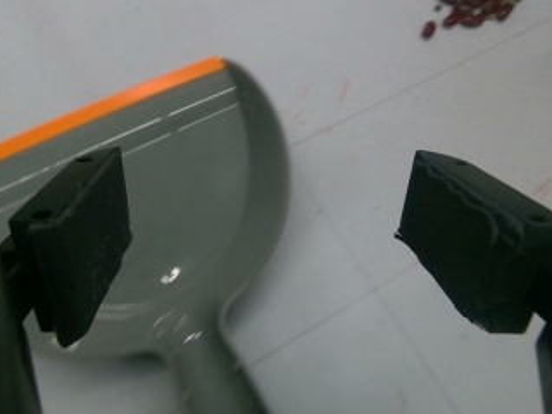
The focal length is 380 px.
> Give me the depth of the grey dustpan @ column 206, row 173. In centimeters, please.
Roughly 21.2 centimeters
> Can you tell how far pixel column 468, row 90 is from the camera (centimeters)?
Roughly 24.8 centimeters
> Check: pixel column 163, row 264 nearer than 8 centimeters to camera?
No
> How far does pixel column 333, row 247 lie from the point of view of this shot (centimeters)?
Roughly 20.3 centimeters
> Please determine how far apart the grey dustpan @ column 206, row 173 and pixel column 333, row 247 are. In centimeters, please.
Roughly 8.2 centimeters
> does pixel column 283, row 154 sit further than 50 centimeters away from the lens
No
